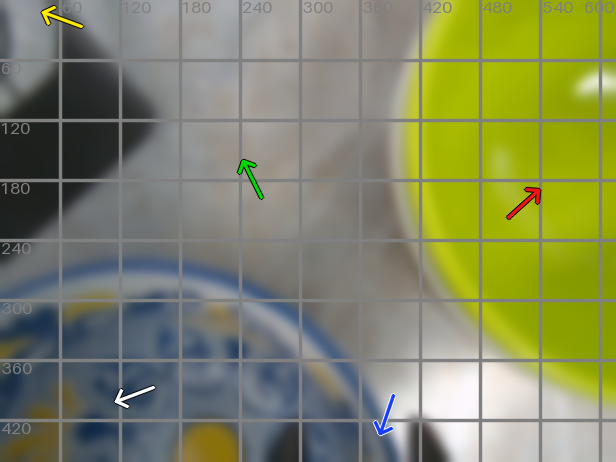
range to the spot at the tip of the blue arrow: 8 centimetres
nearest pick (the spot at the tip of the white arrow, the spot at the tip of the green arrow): the spot at the tip of the white arrow
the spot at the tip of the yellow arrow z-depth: 17 centimetres
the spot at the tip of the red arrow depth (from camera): 11 centimetres
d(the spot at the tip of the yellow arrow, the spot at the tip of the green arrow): 10 centimetres
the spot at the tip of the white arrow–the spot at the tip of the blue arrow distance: 8 centimetres
